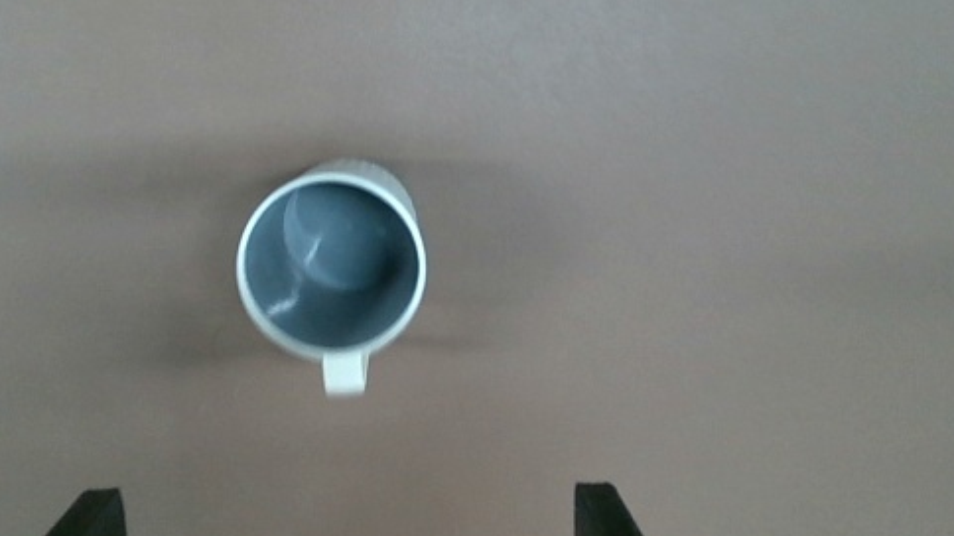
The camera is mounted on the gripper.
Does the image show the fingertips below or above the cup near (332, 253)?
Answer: The fingertips appear below the cup near (332, 253) in the image.
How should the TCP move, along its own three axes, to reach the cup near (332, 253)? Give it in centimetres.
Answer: Approximately 2.5 centimetres left, 1.2 centimetres up and 26.1 centimetres forward.
